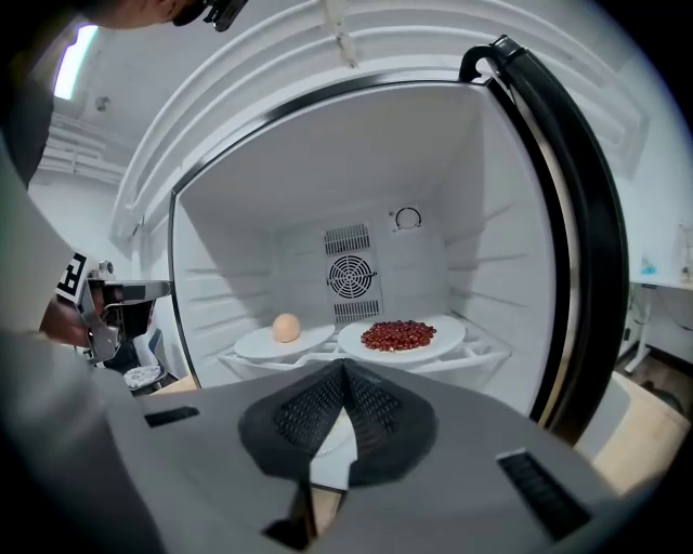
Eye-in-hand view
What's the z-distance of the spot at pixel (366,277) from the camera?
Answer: 11.9 inches
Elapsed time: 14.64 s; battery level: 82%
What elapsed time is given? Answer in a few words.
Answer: 14.64 s
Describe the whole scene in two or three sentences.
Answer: A gripper points into an open white compartment that looks like the inside of a fridge, with a fan grille on its back wall. Two plates sit on a rack inside, one with an egg-like object and the other with a pile of small dark red pieces. A black-edged door stands open on the right, and parts of a room can be seen around it.
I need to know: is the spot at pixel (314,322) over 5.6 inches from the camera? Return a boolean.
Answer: true
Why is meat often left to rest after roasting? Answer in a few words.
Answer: To help it keep its juices
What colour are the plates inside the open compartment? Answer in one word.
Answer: White
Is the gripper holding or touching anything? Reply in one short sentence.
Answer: No, the gripper isn't holding anything.
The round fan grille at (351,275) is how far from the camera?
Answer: 12.1 inches
